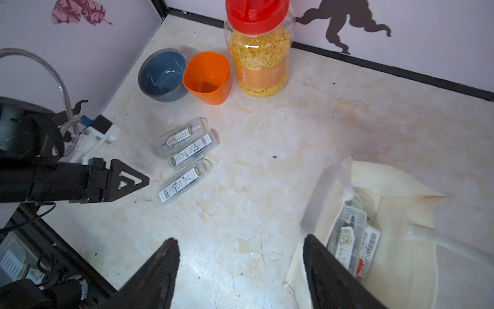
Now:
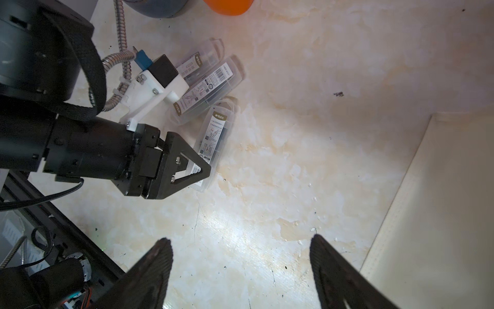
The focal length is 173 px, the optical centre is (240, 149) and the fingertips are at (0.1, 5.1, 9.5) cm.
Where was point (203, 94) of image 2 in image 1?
[192, 152]
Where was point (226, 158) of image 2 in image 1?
[204, 196]
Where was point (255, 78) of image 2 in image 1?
[226, 143]
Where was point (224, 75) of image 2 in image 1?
[206, 141]
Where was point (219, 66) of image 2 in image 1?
[203, 136]
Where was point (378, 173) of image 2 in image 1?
[296, 205]
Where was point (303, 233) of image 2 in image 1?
[253, 247]
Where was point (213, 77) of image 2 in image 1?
[199, 142]
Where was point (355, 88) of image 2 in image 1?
[283, 154]
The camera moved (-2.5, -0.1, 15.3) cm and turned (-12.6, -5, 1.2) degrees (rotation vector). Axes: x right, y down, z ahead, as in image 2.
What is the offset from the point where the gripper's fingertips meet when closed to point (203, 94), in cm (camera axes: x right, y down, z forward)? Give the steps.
In image 1: (192, 152)
Lens distortion: small, but non-square pixels can throw off triangulation
Depth by eye: about 28.2 cm
Right of the camera: about -6.0 cm
Down from the camera: about -8.3 cm
From the fingertips = (right, down, depth) - fingertips = (-6.0, -8.3, 28.2) - (0.1, 5.1, 9.5) = (-6.1, -13.4, 18.7) cm
If I closed now, would that point be between the fingertips? no
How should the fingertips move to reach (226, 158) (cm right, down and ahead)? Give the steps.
In image 1: (204, 196)
Lens distortion: small
Corrected for the turn = (204, 196) rotated by (12.6, 5, -1.2) degrees = (221, 157)
Shift in x = 221 - 226 = -5 px, too small to triangulate
Depth by eye: about 28.2 cm
Right of the camera = (x - centre x) * depth / focal length = (226 - 240) * 28.2 / 173 = -2.3 cm
Down from the camera = (y - centre y) * depth / focal length = (158 - 149) * 28.2 / 173 = 1.5 cm
From the fingertips = (right, down, depth) - fingertips = (-2.3, 1.5, 28.2) - (0.1, 5.1, 9.5) = (-2.4, -3.6, 18.7) cm
If I closed now, would that point be between the fingertips? no
